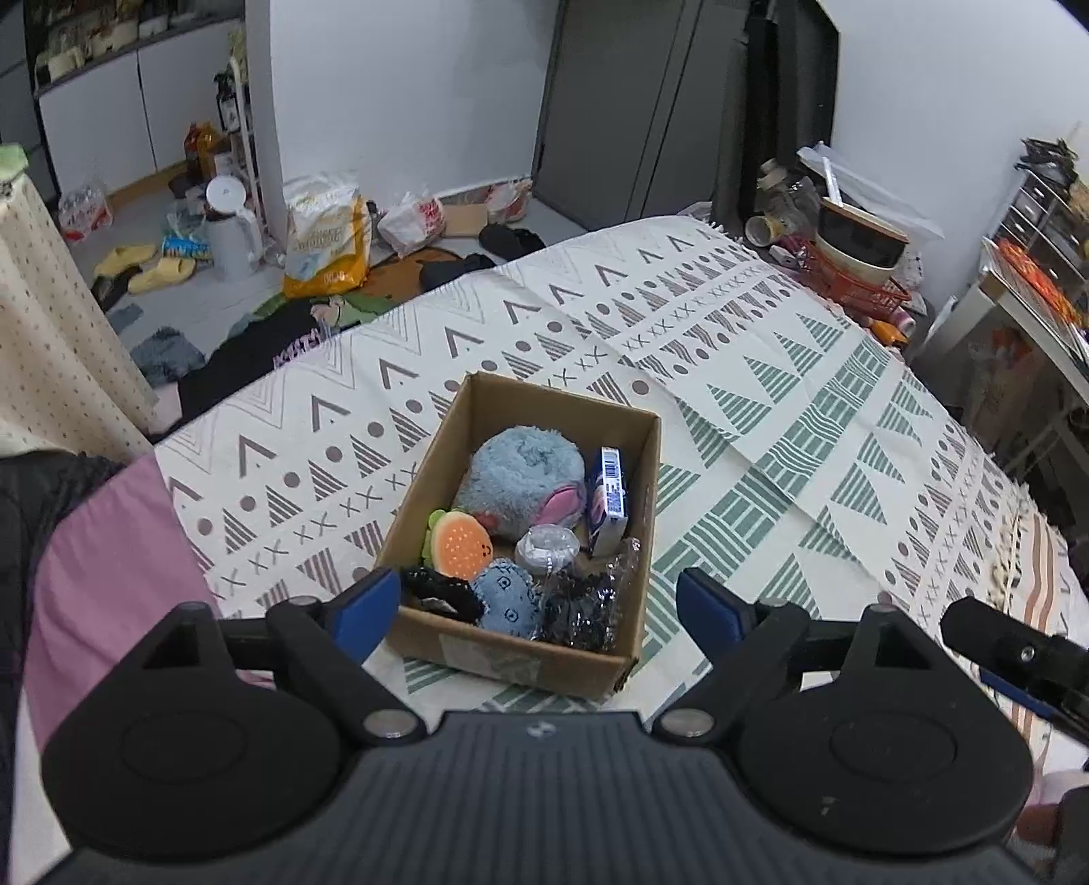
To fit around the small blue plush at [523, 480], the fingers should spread 3.7 inches.
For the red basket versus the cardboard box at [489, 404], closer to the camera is the cardboard box.
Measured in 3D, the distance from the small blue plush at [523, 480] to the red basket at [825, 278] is 25.3 inches.
